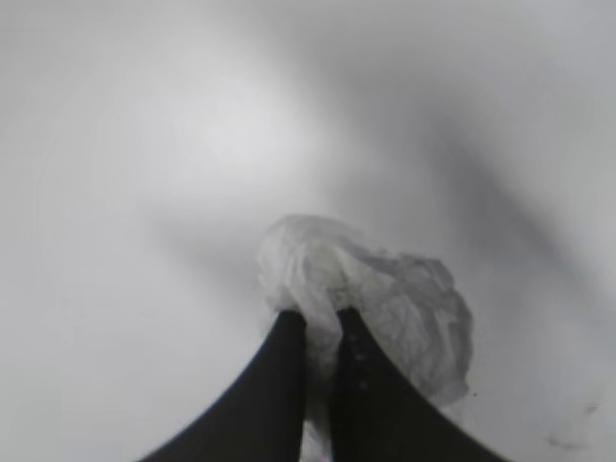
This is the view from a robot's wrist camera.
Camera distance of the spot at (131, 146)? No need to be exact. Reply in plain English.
It's about 15 cm away.
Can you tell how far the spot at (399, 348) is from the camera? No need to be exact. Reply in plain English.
About 14 cm from the camera.
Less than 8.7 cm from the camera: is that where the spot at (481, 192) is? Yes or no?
no
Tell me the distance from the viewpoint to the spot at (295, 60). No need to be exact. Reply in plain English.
Around 15 cm.
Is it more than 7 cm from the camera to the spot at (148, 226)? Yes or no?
yes
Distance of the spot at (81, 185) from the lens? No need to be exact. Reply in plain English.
It's 15 cm away.
